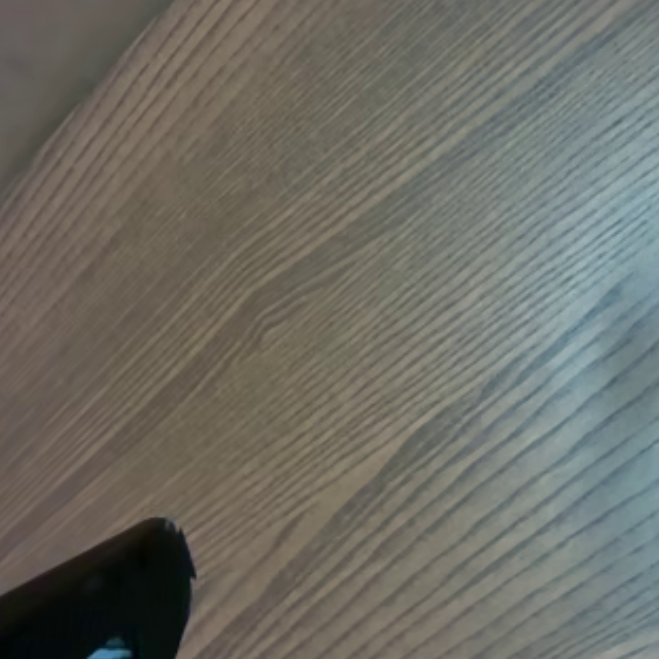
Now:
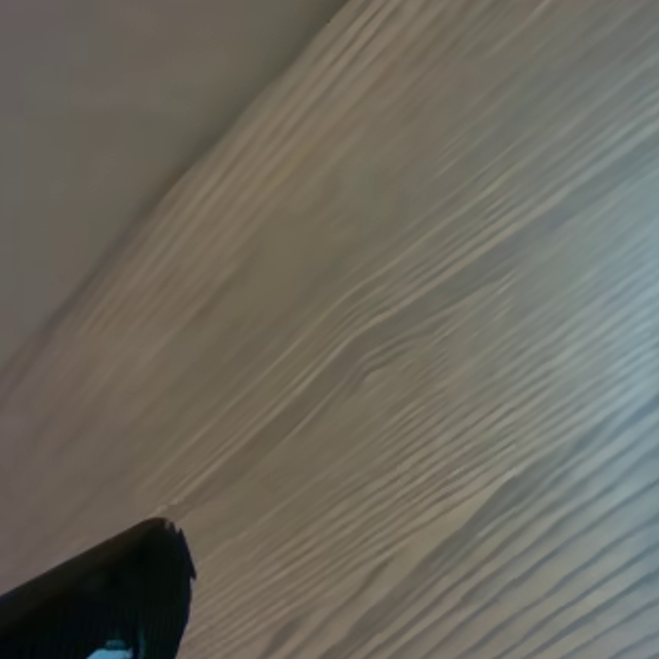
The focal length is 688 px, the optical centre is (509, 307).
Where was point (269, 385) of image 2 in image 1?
[165, 344]
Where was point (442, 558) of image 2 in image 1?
[354, 512]
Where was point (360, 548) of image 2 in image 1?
[269, 506]
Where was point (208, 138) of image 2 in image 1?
[84, 79]
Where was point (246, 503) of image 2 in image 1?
[147, 469]
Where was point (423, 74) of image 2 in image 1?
[315, 7]
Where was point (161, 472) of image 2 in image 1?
[54, 441]
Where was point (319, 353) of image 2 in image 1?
[218, 308]
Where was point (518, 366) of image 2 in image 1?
[424, 311]
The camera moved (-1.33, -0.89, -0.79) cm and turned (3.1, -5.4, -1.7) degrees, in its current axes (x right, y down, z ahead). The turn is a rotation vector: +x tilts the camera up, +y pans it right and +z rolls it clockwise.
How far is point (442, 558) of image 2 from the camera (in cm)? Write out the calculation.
Same point in image 1: (354, 512)
Lens distortion: small
Corrected for the turn = (354, 512) rotated by (-3.1, 5.4, 1.7) degrees = (412, 546)
Disparity in x = 412 − 442 = -30 px
Pixels from centre = 412 − 509 = -97 px
Depth = (focal length × move right − pixels from centre × move ahead) / disparity = (688 × (-1.33) − (-97) × (-0.79)) / (-30) = (-915.04 − 76.63) / (-30) = -991.67 / (-30) = 33.1 cm
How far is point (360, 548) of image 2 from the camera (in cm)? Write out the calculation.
Same point in image 1: (269, 506)
Lens distortion: small
Corrected for the turn = (269, 506) rotated by (-3.1, 5.4, 1.7) degrees = (330, 535)
Disparity in x = 330 − 360 = -30 px
Pixels from centre = 330 − 509 = -179 px
Depth = (focal length × move right − pixels from centre × move ahead) / disparity = (688 × (-1.33) − (-179) × (-0.79)) / (-30) = (-915.04 − 141.41) / (-30) = -1056.45 / (-30) = 35.2 cm
